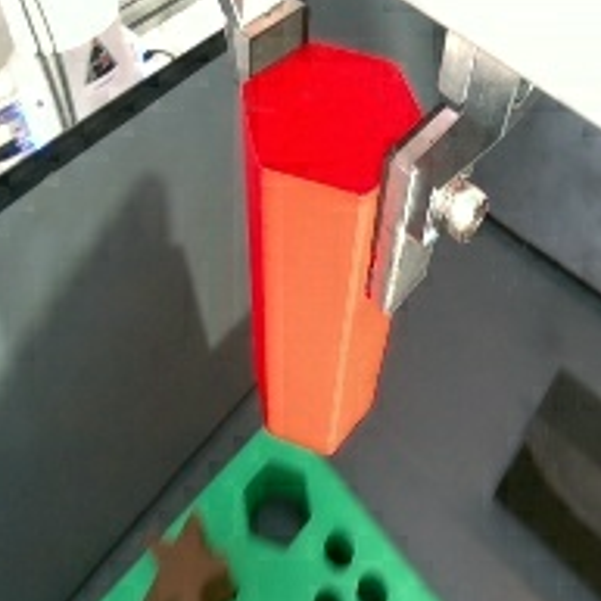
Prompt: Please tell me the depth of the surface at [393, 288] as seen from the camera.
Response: It's roughly 11.7 centimeters from the lens.

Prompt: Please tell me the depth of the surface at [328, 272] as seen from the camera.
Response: It's roughly 12.3 centimeters from the lens.

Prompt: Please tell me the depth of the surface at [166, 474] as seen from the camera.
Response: It's roughly 41.3 centimeters from the lens.

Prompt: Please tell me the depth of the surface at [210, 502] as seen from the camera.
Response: It's roughly 36.3 centimeters from the lens.

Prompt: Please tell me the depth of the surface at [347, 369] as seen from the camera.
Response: It's roughly 14.6 centimeters from the lens.

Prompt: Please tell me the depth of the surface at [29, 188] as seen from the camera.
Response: It's roughly 36.9 centimeters from the lens.

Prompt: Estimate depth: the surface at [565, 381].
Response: It's 43.7 centimeters away.

